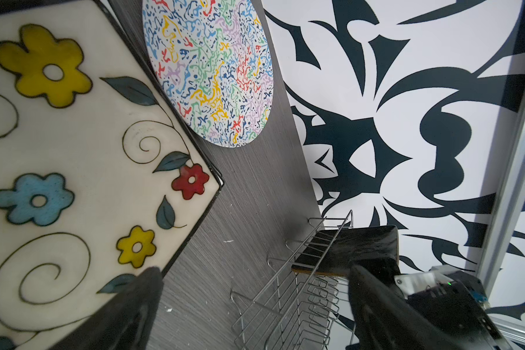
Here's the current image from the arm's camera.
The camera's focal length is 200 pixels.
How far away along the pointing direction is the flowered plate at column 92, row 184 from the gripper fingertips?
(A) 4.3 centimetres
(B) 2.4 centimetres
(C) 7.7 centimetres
(C) 7.7 centimetres
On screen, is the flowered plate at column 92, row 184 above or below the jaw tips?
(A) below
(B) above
(B) above
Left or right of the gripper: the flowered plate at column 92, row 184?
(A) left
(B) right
(A) left
